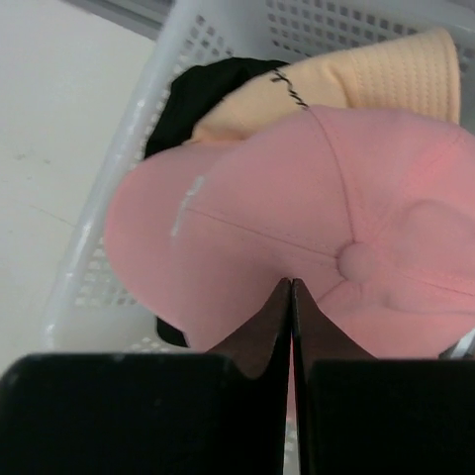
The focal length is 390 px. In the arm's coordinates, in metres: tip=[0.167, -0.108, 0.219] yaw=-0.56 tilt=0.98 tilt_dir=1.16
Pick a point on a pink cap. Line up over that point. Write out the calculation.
Pink cap: at (371, 198)
Spot straight below the gripper: (343, 275)
Offset right in the picture ≈ 0.030 m
Offset up in the picture ≈ 0.035 m
Picture right, in the arm's axes = (cos(yaw), sin(yaw)) = (cos(-0.56), sin(-0.56)) = (0.847, -0.531)
Picture up, in the arm's axes = (-sin(yaw), cos(yaw)) = (0.531, 0.847)
Move = offset right × picture right + offset up × picture up = 0.030 × (0.847, -0.531) + 0.035 × (0.531, 0.847) = (0.044, 0.014) m
Goal = tip + move = (0.167, -0.108) + (0.044, 0.014) = (0.211, -0.094) m
Length of the move = √(0.044² + 0.014²) = 0.046 m
Lined up before moving (within 0.02 m)? 0.046 ≥ 0.02, so no
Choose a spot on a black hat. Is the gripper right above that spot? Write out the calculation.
Black hat: at (214, 83)
Spot straight below the gripper: (343, 275)
Offset right in the picture ≈ -0.080 m
Offset up in the picture ≈ 0.137 m
Picture right, in the arm's axes = (cos(yaw), sin(yaw)) = (cos(-0.56), sin(-0.56)) = (0.847, -0.531)
Picture up, in the arm's axes = (-sin(yaw), cos(yaw)) = (0.531, 0.847)
Move = offset right × picture right + offset up × picture up = -0.080 × (0.847, -0.531) + 0.137 × (0.531, 0.847) = (0.005, 0.159) m
Goal = tip + move = (0.167, -0.108) + (0.005, 0.159) = (0.172, 0.051) m
Length of the move = √(0.005² + 0.159²) = 0.159 m
Lined up (within 0.02 m)? 0.159 ≥ 0.02, so no
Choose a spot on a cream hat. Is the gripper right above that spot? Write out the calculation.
Cream hat: at (371, 80)
Spot straight below the gripper: (343, 275)
Offset right in the picture ≈ 0.030 m
Offset up in the picture ≈ 0.117 m
Picture right, in the arm's axes = (cos(yaw), sin(yaw)) = (cos(-0.56), sin(-0.56)) = (0.847, -0.531)
Picture up, in the arm's axes = (-sin(yaw), cos(yaw)) = (0.531, 0.847)
Move = offset right × picture right + offset up × picture up = 0.030 × (0.847, -0.531) + 0.117 × (0.531, 0.847) = (0.088, 0.083) m
Goal = tip + move = (0.167, -0.108) + (0.088, 0.083) = (0.255, -0.025) m
Length of the move = √(0.088² + 0.083²) = 0.121 m
Lined up (within 0.02 m)? 0.121 ≥ 0.02, so no
